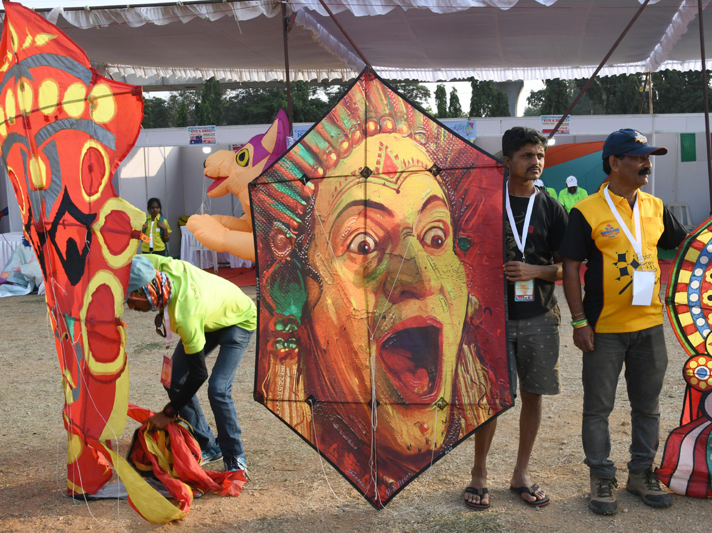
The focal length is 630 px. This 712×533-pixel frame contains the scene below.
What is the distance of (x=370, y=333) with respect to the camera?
256 centimetres

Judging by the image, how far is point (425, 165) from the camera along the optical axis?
2486 mm

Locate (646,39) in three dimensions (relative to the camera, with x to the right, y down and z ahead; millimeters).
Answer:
(3564, -2793, 7754)

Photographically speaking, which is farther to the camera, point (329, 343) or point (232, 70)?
point (232, 70)

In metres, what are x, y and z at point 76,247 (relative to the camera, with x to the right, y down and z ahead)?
(-1.14, -0.08, 2.59)

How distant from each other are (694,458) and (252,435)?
230cm

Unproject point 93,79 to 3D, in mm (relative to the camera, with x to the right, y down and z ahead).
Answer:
(-1070, -765, 2581)

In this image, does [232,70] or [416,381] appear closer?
[416,381]

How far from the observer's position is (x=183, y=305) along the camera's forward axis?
2.69m

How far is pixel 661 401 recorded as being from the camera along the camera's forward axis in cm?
405

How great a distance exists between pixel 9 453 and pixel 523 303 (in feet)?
9.58

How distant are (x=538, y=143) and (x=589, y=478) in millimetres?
1625

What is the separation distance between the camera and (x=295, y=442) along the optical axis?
3.61m

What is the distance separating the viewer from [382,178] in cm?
253

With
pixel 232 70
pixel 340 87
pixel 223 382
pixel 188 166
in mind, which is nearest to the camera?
pixel 223 382

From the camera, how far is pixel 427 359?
2.53 metres

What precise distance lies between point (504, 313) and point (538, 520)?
937 mm

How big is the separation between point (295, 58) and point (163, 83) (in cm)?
306

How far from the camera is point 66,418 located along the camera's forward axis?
2822 millimetres

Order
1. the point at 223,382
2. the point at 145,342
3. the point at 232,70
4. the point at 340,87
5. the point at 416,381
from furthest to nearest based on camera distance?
the point at 340,87
the point at 232,70
the point at 145,342
the point at 223,382
the point at 416,381

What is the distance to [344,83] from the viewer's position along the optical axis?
10620 millimetres

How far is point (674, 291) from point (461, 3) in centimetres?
400

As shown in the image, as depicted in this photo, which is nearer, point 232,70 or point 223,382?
point 223,382
